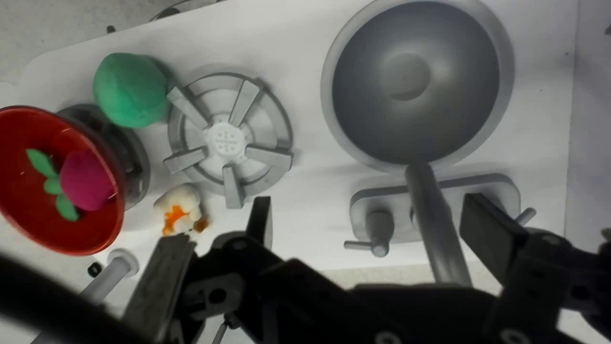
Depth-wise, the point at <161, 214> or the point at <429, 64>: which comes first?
The point at <429, 64>.
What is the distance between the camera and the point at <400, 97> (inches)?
12.5 in.
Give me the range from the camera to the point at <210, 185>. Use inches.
14.9 in.
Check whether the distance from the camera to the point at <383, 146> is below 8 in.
No.
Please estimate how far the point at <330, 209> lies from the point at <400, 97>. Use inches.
5.4 in.
